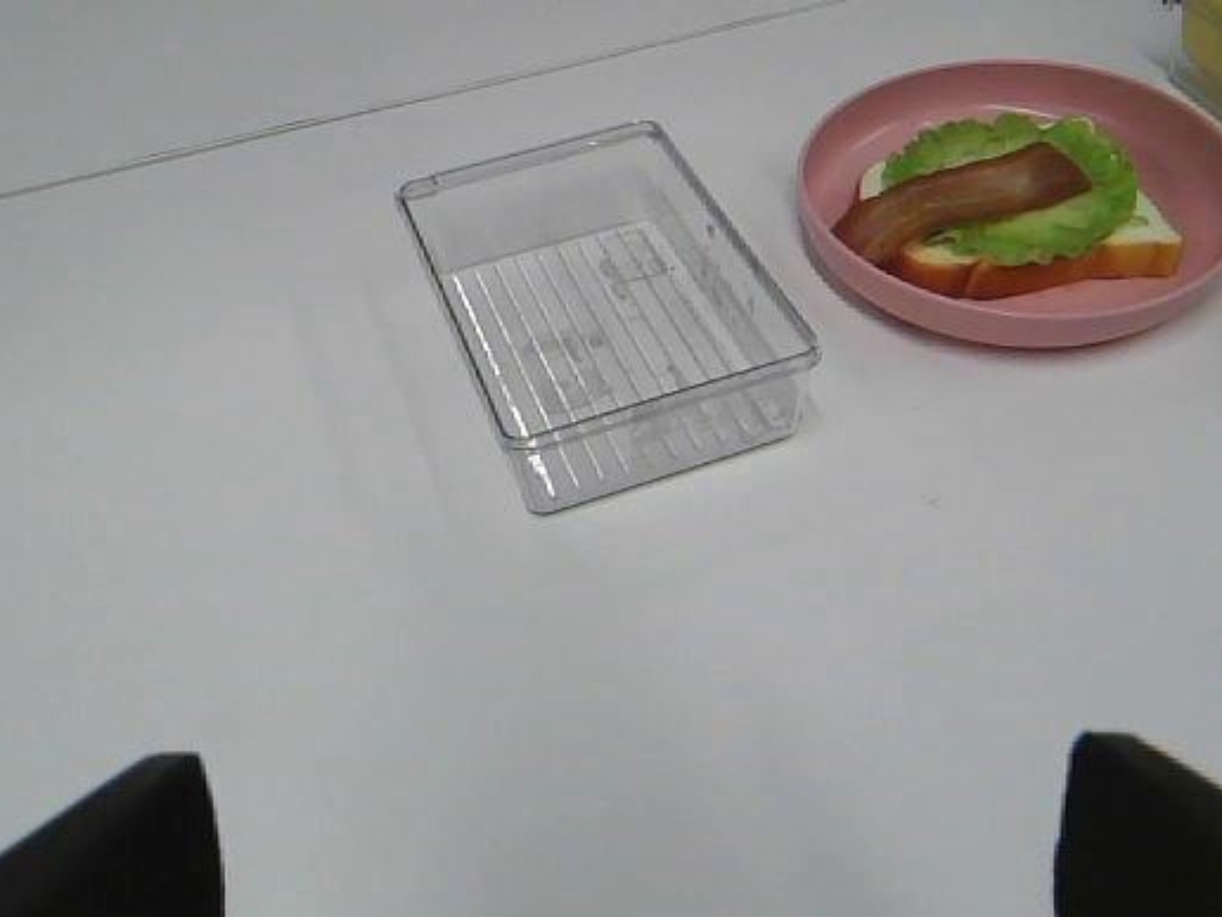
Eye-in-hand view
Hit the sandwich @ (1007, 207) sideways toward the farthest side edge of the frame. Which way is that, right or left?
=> left
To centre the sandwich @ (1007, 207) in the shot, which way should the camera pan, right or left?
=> right
